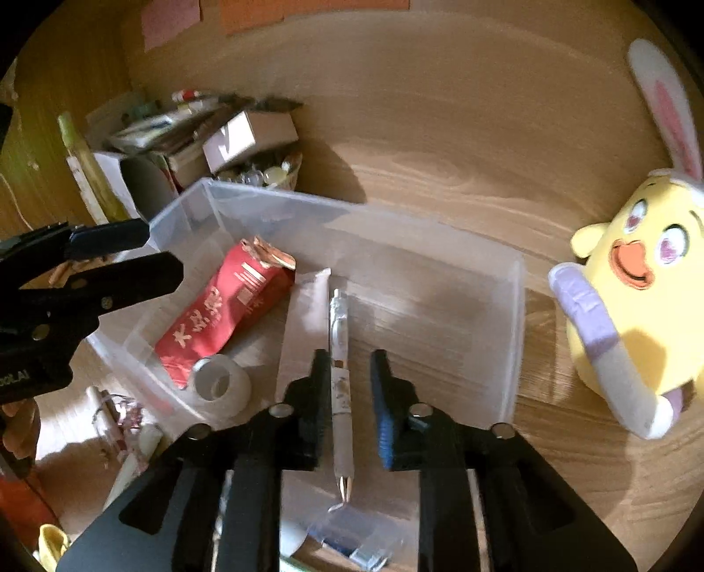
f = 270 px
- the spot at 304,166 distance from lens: 28.9 centimetres
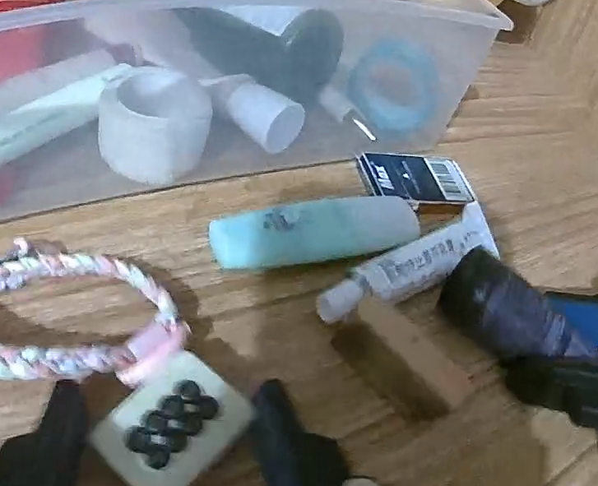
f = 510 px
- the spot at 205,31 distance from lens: 12.5 centimetres
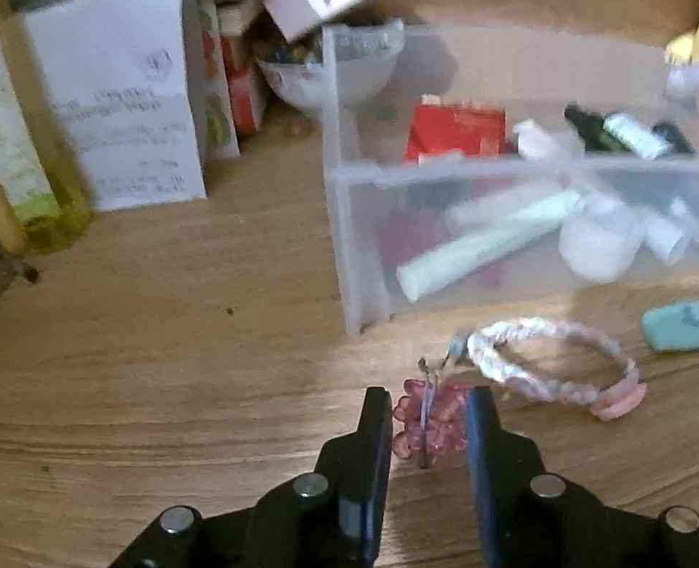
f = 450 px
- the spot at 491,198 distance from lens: 13.8 centimetres
